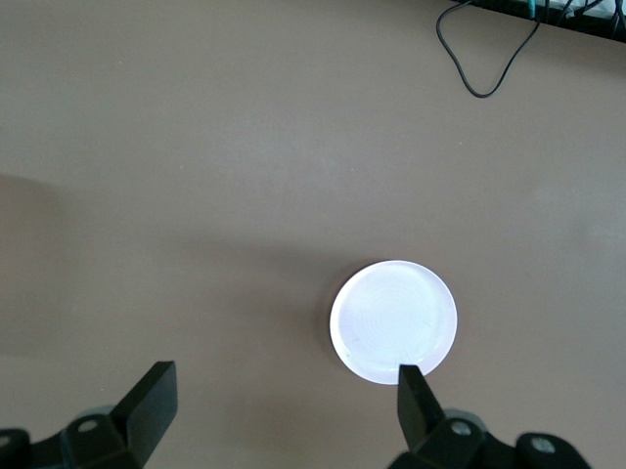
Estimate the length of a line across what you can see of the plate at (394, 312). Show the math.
Actual span ≈ 18.7 cm
Edges: (332, 340), (454, 302)
Span in pixels = sqrt((454 - 332)^2 + (340 - 302)^2) = 128 px
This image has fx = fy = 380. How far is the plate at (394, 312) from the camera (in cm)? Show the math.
Distance = focal length * actual span / span in pixels = 380 * 18.7 / 128 = 55.5 cm
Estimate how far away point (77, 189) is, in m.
0.530
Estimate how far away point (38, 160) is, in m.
0.524
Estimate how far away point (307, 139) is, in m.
0.535
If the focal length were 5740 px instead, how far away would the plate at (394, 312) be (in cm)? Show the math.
Distance = focal length * actual span / span in pixels = 5740 * 18.7 / 128 = 838.6 cm
